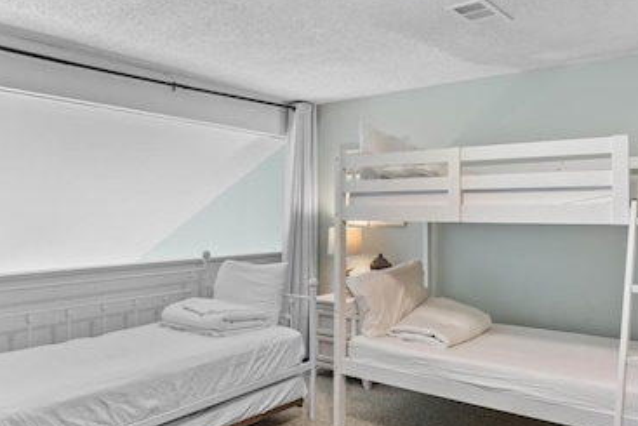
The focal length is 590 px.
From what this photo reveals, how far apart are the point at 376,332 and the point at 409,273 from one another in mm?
613

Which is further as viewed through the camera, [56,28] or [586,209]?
[56,28]

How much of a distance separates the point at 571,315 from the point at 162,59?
3286 millimetres

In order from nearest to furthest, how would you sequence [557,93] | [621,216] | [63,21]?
[621,216] → [63,21] → [557,93]

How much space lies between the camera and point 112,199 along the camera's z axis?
4410mm

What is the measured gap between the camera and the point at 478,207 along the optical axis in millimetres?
3078

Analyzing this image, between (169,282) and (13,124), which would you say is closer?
(13,124)

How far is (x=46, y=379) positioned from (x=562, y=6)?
309 centimetres

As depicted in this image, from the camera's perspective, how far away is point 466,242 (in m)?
4.53

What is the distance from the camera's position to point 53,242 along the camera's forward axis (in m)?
4.04

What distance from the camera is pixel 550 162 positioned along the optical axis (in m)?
4.11

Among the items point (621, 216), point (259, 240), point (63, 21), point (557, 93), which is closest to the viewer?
point (621, 216)

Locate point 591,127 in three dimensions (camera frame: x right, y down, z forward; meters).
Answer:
(1.86, -0.58, 3.94)

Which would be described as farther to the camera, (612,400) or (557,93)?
(557,93)

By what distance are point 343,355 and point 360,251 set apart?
146cm

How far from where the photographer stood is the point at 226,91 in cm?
491

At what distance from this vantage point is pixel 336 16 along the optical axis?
10.6ft

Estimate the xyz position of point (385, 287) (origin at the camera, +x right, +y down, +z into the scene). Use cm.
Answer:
(43, 49, 376)

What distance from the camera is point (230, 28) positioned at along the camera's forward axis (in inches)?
137

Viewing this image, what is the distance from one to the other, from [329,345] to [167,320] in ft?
4.58

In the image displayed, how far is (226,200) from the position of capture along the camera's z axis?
5.30 meters

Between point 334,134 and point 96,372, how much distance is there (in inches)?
125

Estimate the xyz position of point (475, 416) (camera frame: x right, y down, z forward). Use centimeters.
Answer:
(107, 139, 386)
